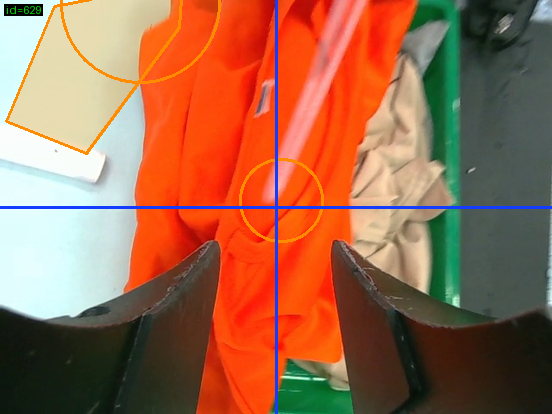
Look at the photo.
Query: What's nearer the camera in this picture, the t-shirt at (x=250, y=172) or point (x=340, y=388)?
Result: t-shirt at (x=250, y=172)
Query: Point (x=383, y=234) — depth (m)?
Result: 0.281
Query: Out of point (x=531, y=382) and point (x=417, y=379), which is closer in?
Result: point (x=531, y=382)
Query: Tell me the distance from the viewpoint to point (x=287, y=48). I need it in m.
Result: 0.234
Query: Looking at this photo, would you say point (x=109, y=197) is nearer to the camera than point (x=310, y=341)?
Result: No.
